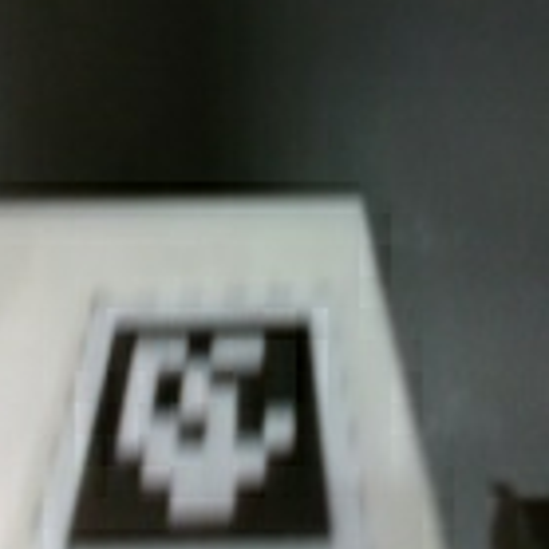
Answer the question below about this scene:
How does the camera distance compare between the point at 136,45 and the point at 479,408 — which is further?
the point at 479,408

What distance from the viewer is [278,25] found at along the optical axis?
0.403 ft

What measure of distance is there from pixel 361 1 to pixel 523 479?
0.263 feet

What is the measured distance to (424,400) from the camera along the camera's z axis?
0.485ft

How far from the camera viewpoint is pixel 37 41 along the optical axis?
0.122 metres

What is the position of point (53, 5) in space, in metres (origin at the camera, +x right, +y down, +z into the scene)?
(-0.043, -0.030, 0.120)

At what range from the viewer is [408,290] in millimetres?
140

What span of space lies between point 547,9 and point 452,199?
2.8 cm

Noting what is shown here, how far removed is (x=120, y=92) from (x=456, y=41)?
0.068 metres

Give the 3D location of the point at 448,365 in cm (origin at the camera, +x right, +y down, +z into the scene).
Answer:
(4.0, 1.2, 14.6)

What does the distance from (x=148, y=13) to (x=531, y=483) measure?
0.110m

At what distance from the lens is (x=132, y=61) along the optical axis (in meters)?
0.124

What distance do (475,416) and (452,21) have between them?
0.056 meters

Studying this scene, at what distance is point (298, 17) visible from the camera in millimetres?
122

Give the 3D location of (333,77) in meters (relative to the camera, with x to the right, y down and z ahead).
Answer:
(0.012, -0.023, 0.126)

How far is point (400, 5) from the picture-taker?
0.401 ft

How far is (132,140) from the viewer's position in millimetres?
128

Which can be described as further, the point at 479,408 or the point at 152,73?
the point at 479,408

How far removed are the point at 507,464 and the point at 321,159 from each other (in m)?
0.065

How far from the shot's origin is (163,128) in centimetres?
12.8
